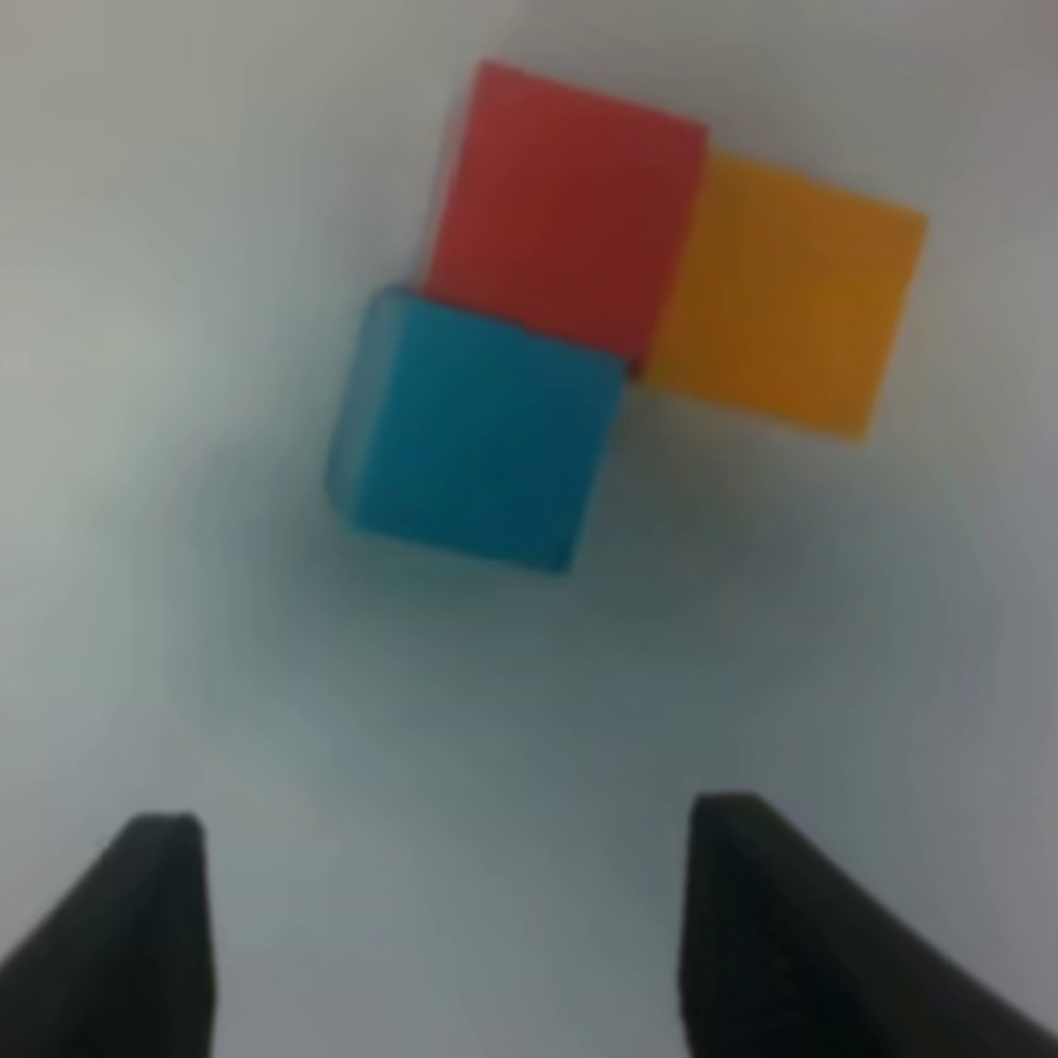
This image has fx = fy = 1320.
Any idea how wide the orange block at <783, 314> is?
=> 3.8 cm.
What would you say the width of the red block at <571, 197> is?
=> 3.9 cm.
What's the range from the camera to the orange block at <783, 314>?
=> 22.3 cm.
